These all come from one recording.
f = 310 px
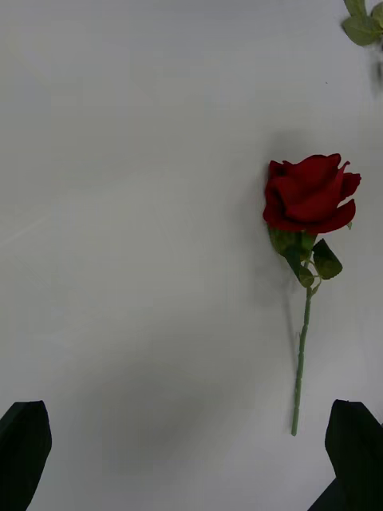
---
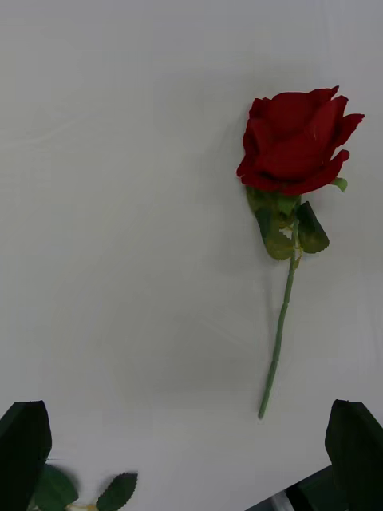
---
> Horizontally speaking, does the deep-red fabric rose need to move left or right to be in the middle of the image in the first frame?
left
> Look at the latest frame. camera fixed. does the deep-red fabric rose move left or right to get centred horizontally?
left
